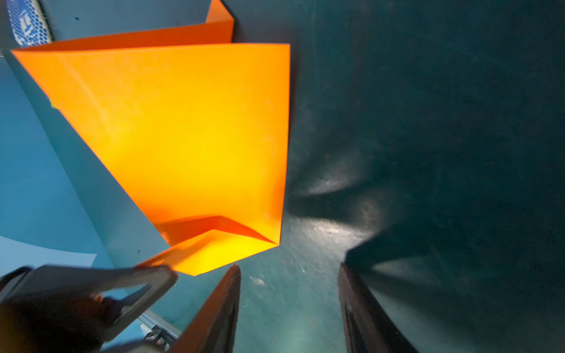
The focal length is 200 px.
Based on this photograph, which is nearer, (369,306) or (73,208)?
(369,306)

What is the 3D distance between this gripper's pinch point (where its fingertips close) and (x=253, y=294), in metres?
0.077

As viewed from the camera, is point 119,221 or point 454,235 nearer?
point 454,235

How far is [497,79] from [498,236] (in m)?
0.044

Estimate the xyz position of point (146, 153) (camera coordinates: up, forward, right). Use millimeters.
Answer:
(5, 95, -65)

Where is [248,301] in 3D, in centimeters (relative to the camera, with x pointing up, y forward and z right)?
(-10.5, 16.2, -2.9)

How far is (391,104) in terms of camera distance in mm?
66

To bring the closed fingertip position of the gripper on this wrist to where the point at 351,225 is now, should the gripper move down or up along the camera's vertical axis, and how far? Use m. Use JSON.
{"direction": "up", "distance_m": 0.025}

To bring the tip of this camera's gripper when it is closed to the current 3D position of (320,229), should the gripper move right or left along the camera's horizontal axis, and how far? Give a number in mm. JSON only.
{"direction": "right", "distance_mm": 19}

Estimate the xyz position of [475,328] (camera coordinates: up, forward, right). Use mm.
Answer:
(-56, 72, 70)

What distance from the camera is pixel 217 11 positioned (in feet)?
0.290

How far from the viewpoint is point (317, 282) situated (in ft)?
0.361

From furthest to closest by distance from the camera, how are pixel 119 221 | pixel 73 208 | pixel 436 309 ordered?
pixel 73 208, pixel 119 221, pixel 436 309

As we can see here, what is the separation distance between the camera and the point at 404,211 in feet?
0.241

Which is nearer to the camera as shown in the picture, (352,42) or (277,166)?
(352,42)

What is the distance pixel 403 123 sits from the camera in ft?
0.215

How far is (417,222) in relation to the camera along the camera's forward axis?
72 mm

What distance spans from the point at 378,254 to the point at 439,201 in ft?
0.107

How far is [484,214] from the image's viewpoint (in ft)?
0.199

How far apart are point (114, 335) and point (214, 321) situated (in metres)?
0.103

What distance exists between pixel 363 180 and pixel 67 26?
1.053 ft

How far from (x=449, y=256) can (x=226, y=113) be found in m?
0.099

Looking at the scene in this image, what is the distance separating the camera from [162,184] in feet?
0.344

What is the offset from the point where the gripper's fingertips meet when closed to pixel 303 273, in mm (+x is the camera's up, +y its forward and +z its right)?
(-8, 20, 13)

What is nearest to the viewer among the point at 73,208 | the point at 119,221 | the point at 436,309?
the point at 436,309

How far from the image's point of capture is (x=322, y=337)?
122 millimetres

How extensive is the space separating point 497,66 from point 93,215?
694mm
